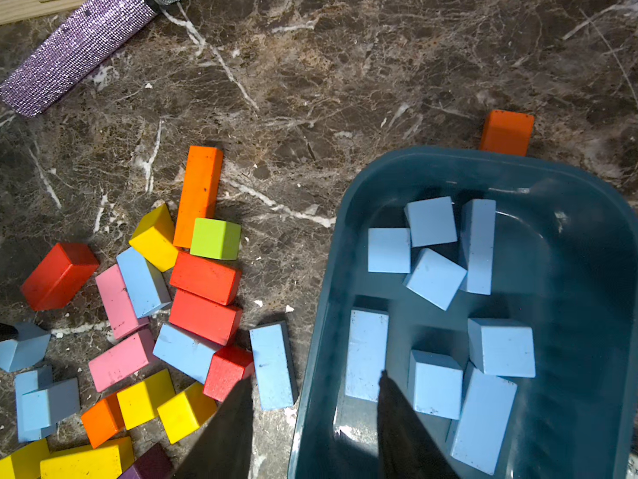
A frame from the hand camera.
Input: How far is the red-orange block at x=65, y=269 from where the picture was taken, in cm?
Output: 27.1 cm.
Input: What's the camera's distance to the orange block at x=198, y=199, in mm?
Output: 266 mm.
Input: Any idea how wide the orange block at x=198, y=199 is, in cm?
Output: 3.2 cm.
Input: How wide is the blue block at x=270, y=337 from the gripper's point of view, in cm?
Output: 3.1 cm.
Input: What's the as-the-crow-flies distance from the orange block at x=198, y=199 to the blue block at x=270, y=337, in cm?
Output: 13.1 cm.
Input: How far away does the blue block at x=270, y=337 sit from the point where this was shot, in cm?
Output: 24.0 cm.
